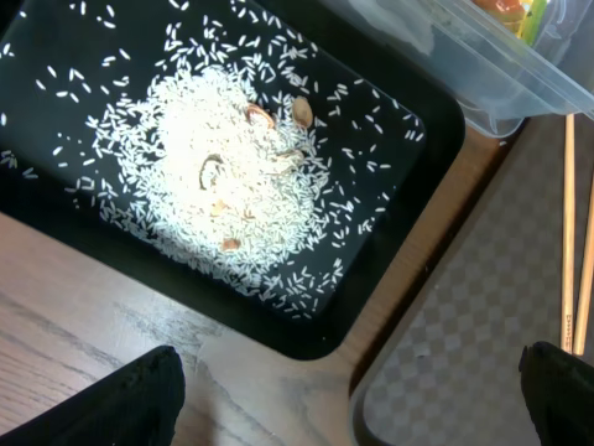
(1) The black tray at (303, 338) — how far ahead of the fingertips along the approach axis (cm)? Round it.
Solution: About 14 cm
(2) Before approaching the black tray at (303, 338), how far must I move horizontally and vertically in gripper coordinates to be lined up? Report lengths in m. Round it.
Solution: 0.03 m left and 0.11 m down
